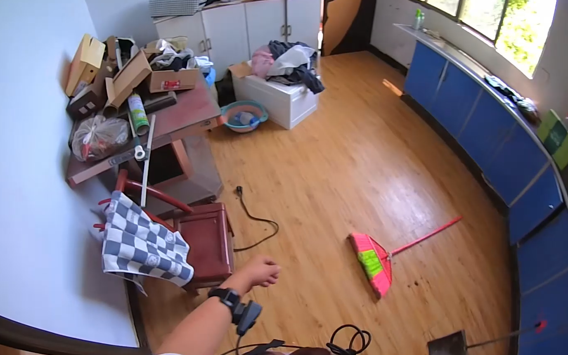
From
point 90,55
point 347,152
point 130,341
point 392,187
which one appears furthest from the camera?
point 347,152

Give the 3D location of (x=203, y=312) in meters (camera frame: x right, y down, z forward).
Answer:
(-0.131, 0.221, 0.360)

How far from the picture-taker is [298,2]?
1.85 meters

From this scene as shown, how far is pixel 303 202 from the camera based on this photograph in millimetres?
1541

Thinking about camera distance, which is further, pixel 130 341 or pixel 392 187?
pixel 392 187

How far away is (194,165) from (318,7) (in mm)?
1922

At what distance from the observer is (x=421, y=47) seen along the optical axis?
1.72 meters

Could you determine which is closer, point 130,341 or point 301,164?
point 130,341

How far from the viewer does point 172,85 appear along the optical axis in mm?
1073

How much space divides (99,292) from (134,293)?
11.29 inches

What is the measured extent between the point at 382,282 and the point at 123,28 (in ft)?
8.58

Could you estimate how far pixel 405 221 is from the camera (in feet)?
4.84

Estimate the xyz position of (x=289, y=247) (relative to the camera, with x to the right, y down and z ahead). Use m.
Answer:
(0.033, 0.388, 1.370)

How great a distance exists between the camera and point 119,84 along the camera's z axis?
1.02 metres

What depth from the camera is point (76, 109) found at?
0.97 m

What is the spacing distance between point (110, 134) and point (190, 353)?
94.7 centimetres

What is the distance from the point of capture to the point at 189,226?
1.13 meters

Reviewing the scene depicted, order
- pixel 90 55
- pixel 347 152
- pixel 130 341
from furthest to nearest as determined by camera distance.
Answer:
pixel 347 152 → pixel 90 55 → pixel 130 341

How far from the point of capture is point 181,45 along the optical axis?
5.432 feet

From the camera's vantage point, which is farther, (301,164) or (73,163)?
(301,164)

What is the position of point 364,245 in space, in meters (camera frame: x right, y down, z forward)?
(0.456, 0.368, 1.332)

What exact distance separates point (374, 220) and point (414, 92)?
1303mm

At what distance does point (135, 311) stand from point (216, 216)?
68.2 cm
